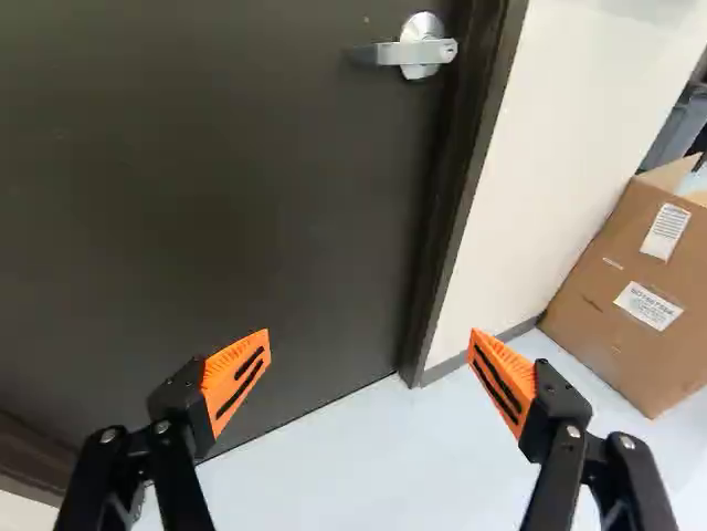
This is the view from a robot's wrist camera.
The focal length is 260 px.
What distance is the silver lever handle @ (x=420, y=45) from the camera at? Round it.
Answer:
34 centimeters.
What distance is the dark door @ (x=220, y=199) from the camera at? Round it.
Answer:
40 centimeters.
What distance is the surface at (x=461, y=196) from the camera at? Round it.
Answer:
51 centimeters.
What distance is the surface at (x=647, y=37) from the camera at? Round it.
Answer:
46 centimeters.
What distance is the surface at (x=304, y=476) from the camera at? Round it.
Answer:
80 centimeters.
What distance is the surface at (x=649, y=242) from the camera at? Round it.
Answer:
74 centimeters.
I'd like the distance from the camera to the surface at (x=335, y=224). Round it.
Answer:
51 centimeters.
